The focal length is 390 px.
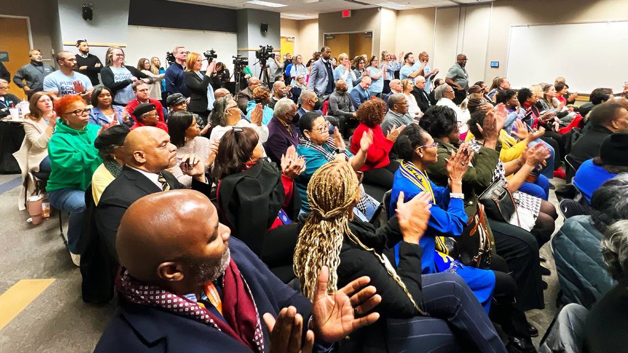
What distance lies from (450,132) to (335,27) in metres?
12.4

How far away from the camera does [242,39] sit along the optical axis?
1307 cm

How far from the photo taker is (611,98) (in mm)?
3754

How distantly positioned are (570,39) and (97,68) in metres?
11.2

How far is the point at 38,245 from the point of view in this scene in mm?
3201

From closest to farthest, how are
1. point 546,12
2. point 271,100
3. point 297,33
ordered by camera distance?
point 271,100 < point 546,12 < point 297,33

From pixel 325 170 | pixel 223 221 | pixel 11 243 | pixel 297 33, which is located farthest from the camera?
pixel 297 33

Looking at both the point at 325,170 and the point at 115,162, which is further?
the point at 115,162

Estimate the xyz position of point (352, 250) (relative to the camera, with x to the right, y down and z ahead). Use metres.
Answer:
(0.14, 0.27, 1.41)

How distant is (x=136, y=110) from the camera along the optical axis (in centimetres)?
310

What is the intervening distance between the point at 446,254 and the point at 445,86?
392cm

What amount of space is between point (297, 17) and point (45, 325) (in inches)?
606

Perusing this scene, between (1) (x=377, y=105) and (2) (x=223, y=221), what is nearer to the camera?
(2) (x=223, y=221)

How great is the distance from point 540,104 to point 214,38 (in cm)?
1010

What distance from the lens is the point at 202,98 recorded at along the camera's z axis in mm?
5051

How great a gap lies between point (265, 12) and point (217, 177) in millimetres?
12196

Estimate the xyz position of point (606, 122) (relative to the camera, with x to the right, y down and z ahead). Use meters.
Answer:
(2.38, -0.44, 3.15)

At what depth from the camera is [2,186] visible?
4.68 m

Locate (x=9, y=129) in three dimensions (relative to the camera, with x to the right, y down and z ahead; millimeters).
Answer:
(-3981, -611, 5055)

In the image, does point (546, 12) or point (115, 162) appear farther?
point (546, 12)

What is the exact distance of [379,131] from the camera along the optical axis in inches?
137

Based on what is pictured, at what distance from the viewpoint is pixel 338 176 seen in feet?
4.81

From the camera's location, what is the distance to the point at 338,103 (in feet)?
18.1
